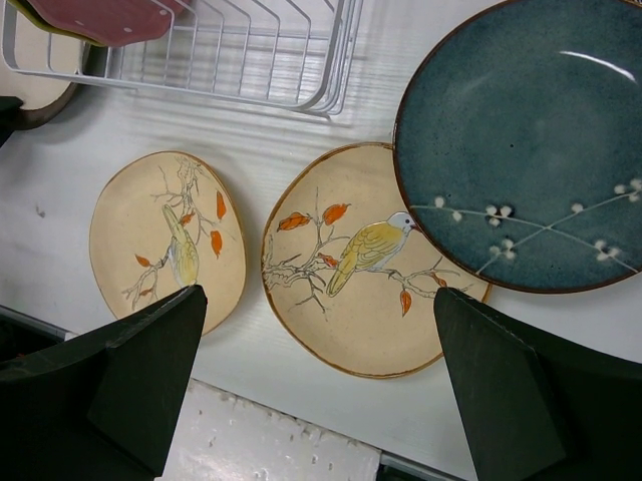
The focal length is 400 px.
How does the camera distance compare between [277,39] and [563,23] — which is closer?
[563,23]

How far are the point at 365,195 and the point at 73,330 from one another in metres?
0.408

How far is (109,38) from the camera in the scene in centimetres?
35.0

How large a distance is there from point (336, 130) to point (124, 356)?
309 mm

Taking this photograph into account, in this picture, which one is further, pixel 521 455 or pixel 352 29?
pixel 352 29

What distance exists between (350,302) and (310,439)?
15.1 centimetres

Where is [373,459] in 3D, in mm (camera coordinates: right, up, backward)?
(53, -209, -371)

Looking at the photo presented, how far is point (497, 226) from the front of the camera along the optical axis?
294mm

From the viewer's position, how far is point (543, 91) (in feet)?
0.948

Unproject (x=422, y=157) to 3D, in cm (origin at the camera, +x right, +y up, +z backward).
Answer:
(8.0, 6.1, -29.9)

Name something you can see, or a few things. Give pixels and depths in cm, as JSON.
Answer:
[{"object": "dark teal bowl", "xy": [522, 150], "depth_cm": 29.5}]

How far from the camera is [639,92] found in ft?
0.887

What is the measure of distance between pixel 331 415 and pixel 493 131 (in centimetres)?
29.3

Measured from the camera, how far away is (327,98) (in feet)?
1.199

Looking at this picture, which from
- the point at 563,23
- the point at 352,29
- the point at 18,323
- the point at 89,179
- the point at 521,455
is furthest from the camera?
the point at 18,323

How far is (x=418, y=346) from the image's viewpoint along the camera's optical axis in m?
0.337

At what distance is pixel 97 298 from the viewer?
477mm

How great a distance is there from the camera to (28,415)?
0.201 ft
